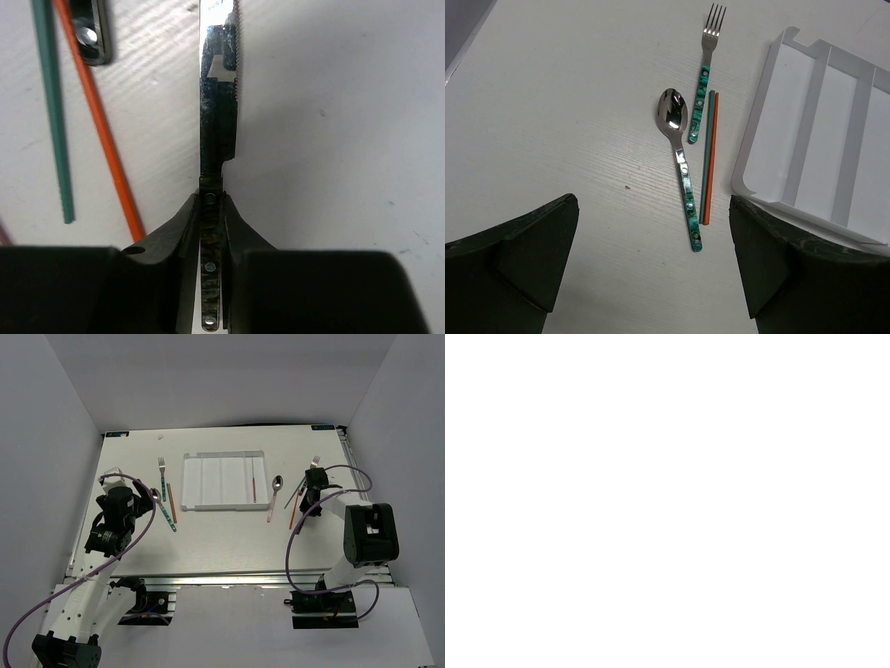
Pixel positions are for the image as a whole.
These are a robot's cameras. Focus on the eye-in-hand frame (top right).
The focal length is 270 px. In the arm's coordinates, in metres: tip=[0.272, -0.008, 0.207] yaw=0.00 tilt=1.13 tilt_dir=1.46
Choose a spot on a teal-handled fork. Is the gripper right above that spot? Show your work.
Teal-handled fork: pixel (705, 70)
Going straight down, the gripper lands at: (623, 218)
Offset right in the image ≈ 0.108 m
Offset up in the image ≈ 0.212 m
Image right, in the arm's axes = (cos(yaw), sin(yaw)) = (cos(0.00), sin(0.00)) = (1.000, 0.000)
Image up, in the arm's axes = (-sin(yaw), cos(yaw)) = (0.000, 1.000)
Move = offset right × image right + offset up × image up = 0.108 × (1.000, 0.000) + 0.212 × (0.000, 1.000) = (0.108, 0.212) m
Goal = tip + move = (0.272, -0.008) + (0.108, 0.212) = (0.380, 0.204) m
Distance to move = √(0.108² + 0.212²) = 0.238 m
Lined up (within 0.02 m)? 0.238 ≥ 0.02, so no
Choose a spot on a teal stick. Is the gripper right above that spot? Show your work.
Teal stick: pixel (708, 140)
Going straight down, the gripper lands at: (623, 218)
Offset right in the image ≈ 0.112 m
Offset up in the image ≈ 0.109 m
Image right, in the arm's axes = (cos(yaw), sin(yaw)) = (cos(0.00), sin(0.00)) = (1.000, 0.000)
Image up, in the arm's axes = (-sin(yaw), cos(yaw)) = (0.000, 1.000)
Move = offset right × image right + offset up × image up = 0.112 × (1.000, 0.000) + 0.109 × (0.000, 1.000) = (0.112, 0.109) m
Goal = tip + move = (0.272, -0.008) + (0.112, 0.109) = (0.384, 0.101) m
Distance to move = √(0.112² + 0.109²) = 0.156 m
Lined up (within 0.02 m)? 0.156 ≥ 0.02, so no
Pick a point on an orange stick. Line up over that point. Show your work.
Orange stick: pixel (712, 159)
Going straight down, the gripper lands at: (623, 218)
Offset right in the image ≈ 0.116 m
Offset up in the image ≈ 0.081 m
Image right, in the arm's axes = (cos(yaw), sin(yaw)) = (cos(0.00), sin(0.00)) = (1.000, 0.000)
Image up, in the arm's axes = (-sin(yaw), cos(yaw)) = (0.000, 1.000)
Move = offset right × image right + offset up × image up = 0.116 × (1.000, 0.000) + 0.081 × (0.000, 1.000) = (0.116, 0.081) m
Goal = tip + move = (0.272, -0.008) + (0.116, 0.081) = (0.388, 0.073) m
Distance to move = √(0.116² + 0.081²) = 0.141 m
Lined up before moving (within 0.02 m)? 0.141 ≥ 0.02, so no
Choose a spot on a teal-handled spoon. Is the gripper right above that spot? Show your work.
Teal-handled spoon: pixel (680, 167)
Going straight down, the gripper lands at: (623, 218)
Offset right in the image ≈ 0.071 m
Offset up in the image ≈ 0.067 m
Image right, in the arm's axes = (cos(yaw), sin(yaw)) = (cos(0.00), sin(0.00)) = (1.000, 0.000)
Image up, in the arm's axes = (-sin(yaw), cos(yaw)) = (0.000, 1.000)
Move = offset right × image right + offset up × image up = 0.071 × (1.000, 0.000) + 0.067 × (0.000, 1.000) = (0.071, 0.067) m
Goal = tip + move = (0.272, -0.008) + (0.071, 0.067) = (0.343, 0.059) m
Distance to move = √(0.071² + 0.067²) = 0.098 m
Lined up (within 0.02 m)? 0.098 ≥ 0.02, so no
